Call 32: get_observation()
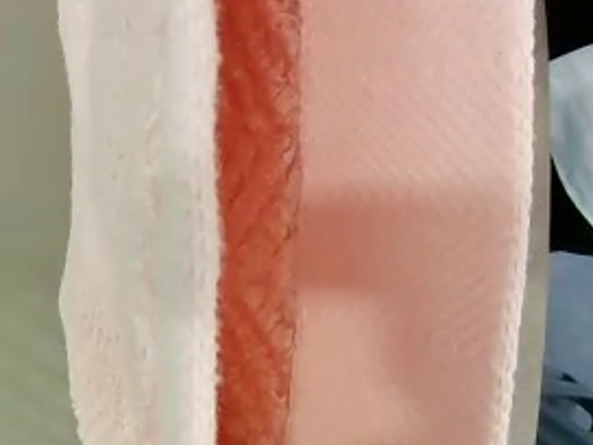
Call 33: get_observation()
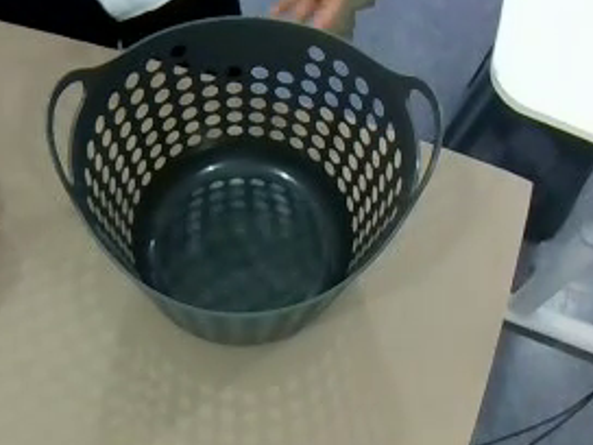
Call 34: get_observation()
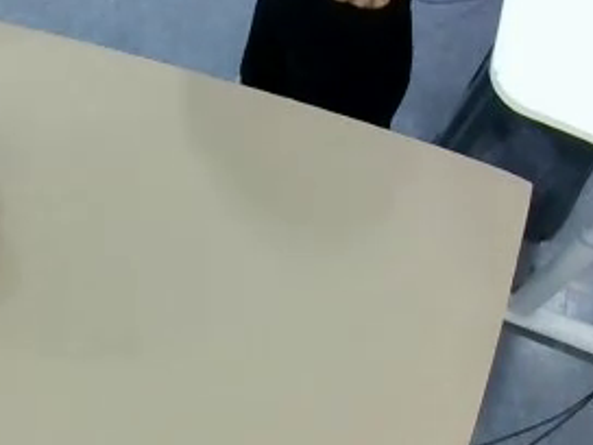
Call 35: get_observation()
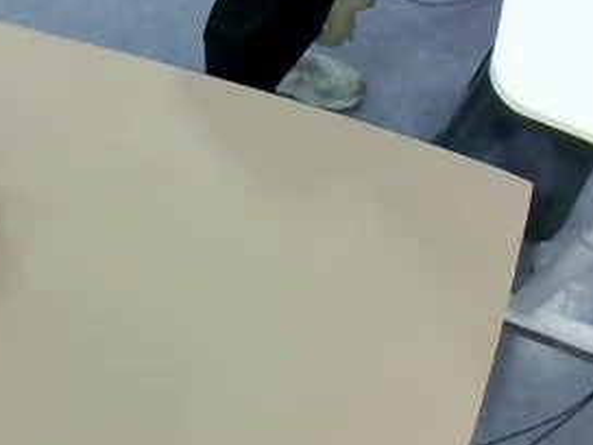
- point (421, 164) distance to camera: 79.6 cm
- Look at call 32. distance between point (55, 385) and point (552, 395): 135.3 cm
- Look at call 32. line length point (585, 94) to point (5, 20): 41.2 cm
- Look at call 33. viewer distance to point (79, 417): 67.3 cm
